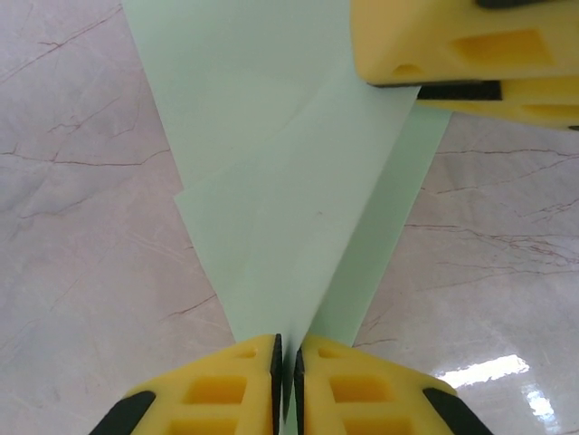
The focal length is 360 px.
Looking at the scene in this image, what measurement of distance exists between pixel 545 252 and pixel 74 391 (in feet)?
0.496

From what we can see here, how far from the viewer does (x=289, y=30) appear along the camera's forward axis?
113mm

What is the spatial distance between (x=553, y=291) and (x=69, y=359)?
150mm

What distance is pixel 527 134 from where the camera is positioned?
0.348ft

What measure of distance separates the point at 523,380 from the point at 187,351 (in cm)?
10.0

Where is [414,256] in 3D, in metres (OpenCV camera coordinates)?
(0.039, 0.011, 0.106)

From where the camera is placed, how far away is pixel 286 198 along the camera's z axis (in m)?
0.108

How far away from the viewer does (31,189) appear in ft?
0.385

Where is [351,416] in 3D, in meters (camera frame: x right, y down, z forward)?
(0.011, 0.032, 0.057)

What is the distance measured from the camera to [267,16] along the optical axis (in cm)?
11.4

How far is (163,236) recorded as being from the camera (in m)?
0.113

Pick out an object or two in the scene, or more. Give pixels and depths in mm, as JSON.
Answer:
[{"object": "marble table", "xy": [81, 272], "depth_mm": 114}]

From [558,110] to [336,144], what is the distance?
0.056 meters

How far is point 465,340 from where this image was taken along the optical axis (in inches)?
4.09

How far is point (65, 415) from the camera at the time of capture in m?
0.112
